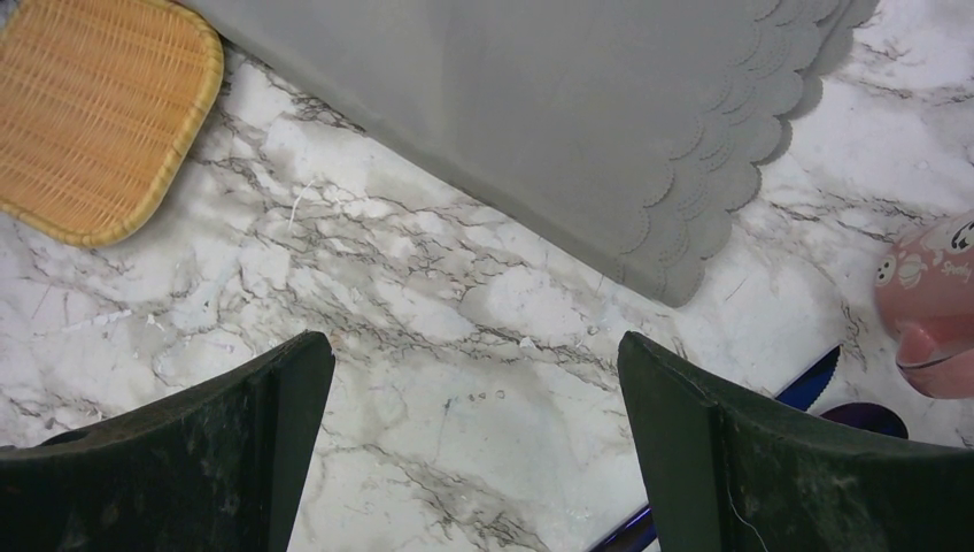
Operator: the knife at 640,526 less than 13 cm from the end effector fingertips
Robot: No
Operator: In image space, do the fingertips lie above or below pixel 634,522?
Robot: Above
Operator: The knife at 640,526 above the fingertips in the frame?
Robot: No
